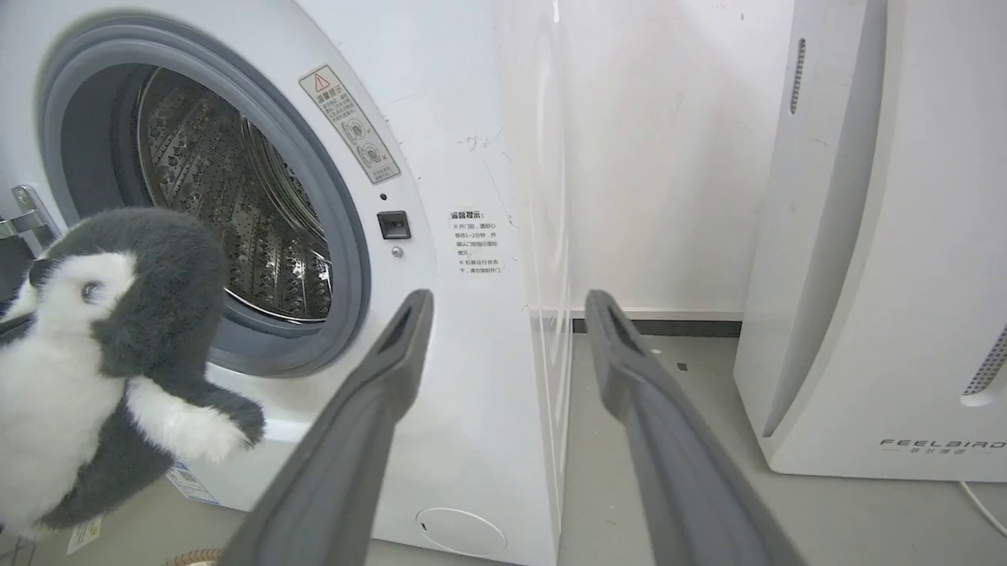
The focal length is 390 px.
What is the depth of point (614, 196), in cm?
74.2
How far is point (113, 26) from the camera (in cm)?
26.2
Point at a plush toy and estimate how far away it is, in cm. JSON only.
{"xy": [102, 346], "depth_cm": 21.3}
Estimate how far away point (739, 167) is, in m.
0.664
